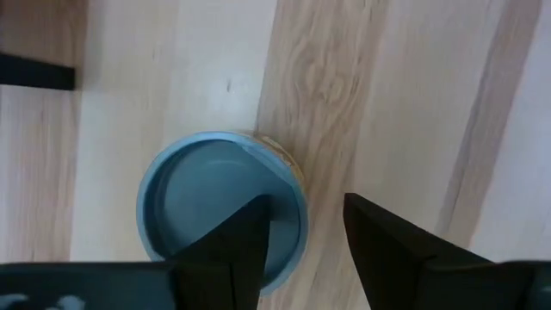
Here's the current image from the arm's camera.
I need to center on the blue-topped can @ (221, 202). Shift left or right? left
